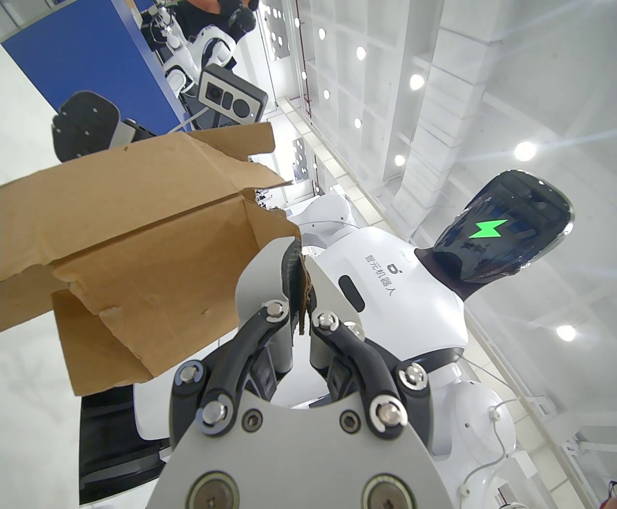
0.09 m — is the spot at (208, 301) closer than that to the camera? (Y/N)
N
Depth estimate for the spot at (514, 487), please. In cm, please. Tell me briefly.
Along the camera's viewing axis, the spot at (514, 487) is 313.8 cm out.
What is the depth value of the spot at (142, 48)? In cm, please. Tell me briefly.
From the viewpoint of this photo, the spot at (142, 48) is 82.9 cm away.
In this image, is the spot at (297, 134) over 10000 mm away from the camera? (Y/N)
N
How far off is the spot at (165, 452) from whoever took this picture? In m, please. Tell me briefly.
The camera is separated from the spot at (165, 452) by 0.435 m.
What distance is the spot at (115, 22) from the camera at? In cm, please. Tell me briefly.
The camera sees the spot at (115, 22) at a depth of 65.8 cm.
